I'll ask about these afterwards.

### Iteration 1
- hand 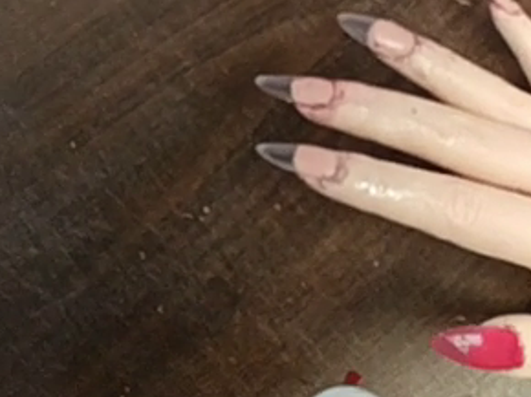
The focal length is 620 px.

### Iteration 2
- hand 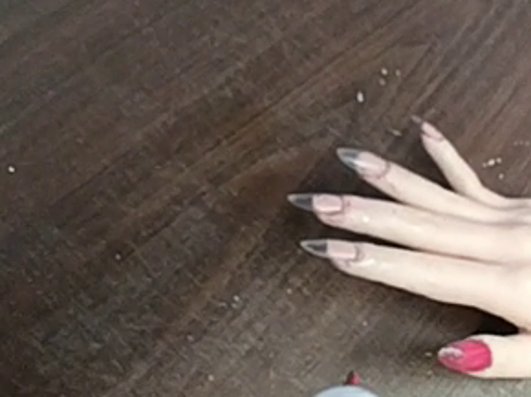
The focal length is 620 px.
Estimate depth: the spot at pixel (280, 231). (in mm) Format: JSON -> {"estimate_mm": 271}
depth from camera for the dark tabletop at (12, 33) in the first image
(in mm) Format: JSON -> {"estimate_mm": 215}
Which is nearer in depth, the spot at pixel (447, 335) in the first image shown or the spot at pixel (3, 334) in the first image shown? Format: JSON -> {"estimate": "spot at pixel (447, 335) in the first image shown"}
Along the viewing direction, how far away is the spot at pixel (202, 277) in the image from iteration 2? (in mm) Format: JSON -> {"estimate_mm": 259}
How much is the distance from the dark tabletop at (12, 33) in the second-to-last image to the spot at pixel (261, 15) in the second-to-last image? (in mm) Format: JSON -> {"estimate_mm": 95}
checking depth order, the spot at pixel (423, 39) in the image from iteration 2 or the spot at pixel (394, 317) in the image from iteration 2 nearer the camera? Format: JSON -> {"estimate": "spot at pixel (394, 317) in the image from iteration 2"}
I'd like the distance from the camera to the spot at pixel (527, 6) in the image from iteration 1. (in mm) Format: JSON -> {"estimate_mm": 198}
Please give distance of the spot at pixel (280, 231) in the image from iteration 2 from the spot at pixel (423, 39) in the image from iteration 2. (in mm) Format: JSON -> {"estimate_mm": 137}
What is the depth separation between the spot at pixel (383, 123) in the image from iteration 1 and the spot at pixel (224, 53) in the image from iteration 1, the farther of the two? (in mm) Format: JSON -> {"estimate_mm": 45}
